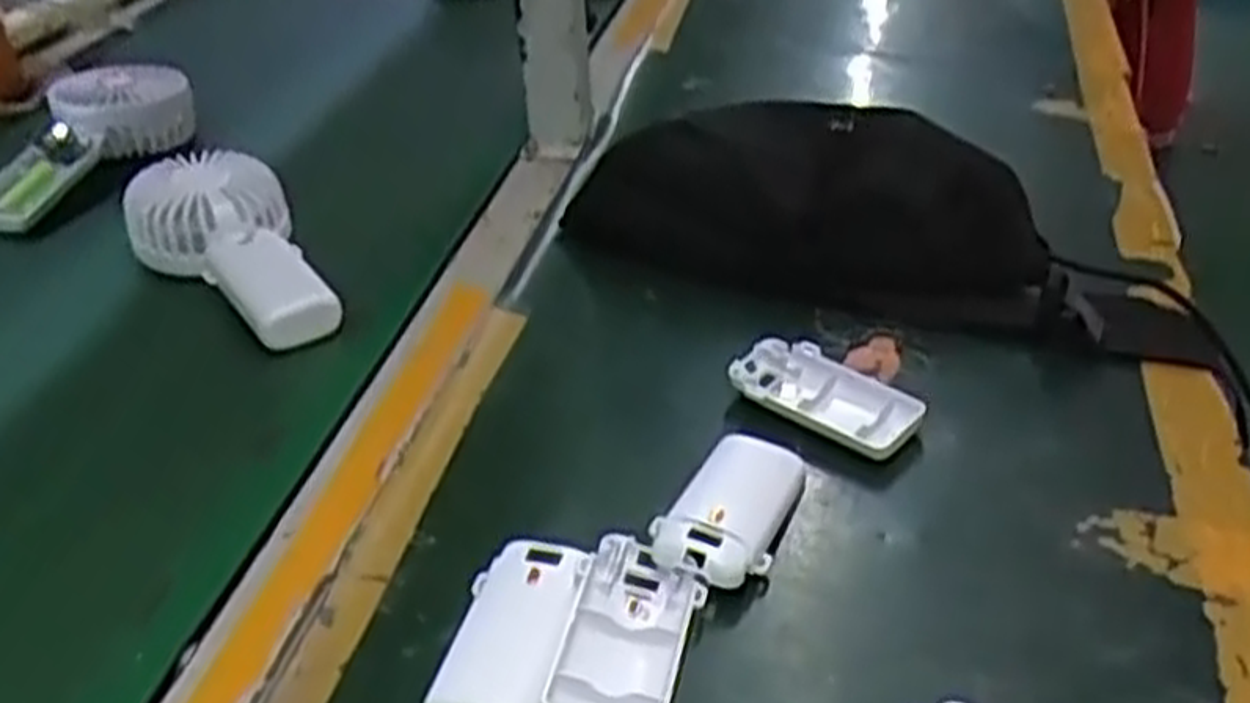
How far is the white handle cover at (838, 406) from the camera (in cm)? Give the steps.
Endpoints: (744, 353), (912, 437)
Actual span ≈ 9.3 cm
Span in the image = sqrt((912 - 744)^2 + (437 - 353)^2) = 188 px
Focal length ≈ 1200 px
Depth = focal length * actual span / span in the image = 1200 * 9.3 / 188 = 59.4 cm
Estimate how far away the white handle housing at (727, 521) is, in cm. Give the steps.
Endpoints: (769, 441), (710, 586)
Actual span ≈ 6.8 cm
Span in the image = sqrt((769 - 710)^2 + (586 - 441)^2) = 157 px
Depth = focal length * actual span / span in the image = 1200 * 6.8 / 157 = 52.0 cm
